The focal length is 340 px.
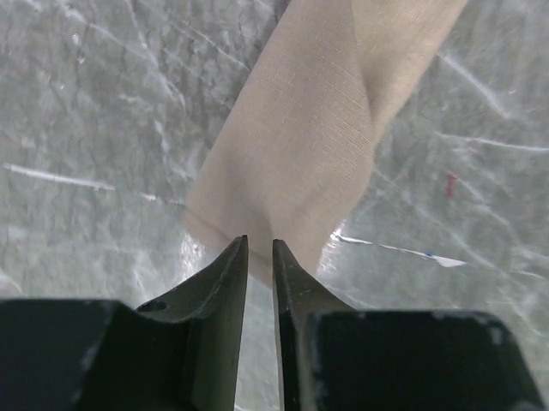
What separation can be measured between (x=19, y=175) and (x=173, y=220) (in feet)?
0.30

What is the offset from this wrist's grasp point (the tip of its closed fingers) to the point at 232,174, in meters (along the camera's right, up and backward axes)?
(-0.020, 0.039, -0.065)

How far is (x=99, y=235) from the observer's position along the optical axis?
20.1cm

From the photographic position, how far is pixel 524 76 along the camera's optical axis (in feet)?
0.67

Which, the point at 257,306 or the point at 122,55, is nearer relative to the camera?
the point at 122,55

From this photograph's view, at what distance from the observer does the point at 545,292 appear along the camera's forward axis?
0.752 feet

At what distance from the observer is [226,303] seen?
86 millimetres

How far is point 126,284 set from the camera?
20.7 centimetres

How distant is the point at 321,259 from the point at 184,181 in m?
0.10

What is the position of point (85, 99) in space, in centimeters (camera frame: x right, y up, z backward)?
(-10.7, 6.2, -19.0)

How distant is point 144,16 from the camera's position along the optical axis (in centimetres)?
18.5

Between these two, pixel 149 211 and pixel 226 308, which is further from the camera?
pixel 149 211

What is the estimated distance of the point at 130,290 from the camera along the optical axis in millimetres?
208

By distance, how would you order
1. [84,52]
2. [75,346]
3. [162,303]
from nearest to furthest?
[75,346] < [162,303] < [84,52]

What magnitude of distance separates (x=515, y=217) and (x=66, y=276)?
0.29 meters

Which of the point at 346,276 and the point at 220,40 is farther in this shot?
the point at 346,276

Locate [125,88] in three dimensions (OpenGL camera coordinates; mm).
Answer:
(-84, 68, -190)

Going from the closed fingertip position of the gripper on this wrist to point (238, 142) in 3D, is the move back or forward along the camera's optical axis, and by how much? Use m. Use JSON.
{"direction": "forward", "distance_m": 0.057}

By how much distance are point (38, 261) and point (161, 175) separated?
9.2 centimetres

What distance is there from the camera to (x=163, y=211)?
202 mm

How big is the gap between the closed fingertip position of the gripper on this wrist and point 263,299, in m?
0.08

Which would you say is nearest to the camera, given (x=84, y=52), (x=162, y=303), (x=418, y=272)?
(x=162, y=303)

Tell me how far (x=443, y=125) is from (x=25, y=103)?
246 mm

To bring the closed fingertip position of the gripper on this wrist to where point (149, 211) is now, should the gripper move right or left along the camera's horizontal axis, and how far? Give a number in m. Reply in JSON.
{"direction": "left", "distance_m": 0.068}

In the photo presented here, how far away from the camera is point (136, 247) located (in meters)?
0.20

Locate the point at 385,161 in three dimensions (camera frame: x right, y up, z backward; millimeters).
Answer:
(69, 29, -207)
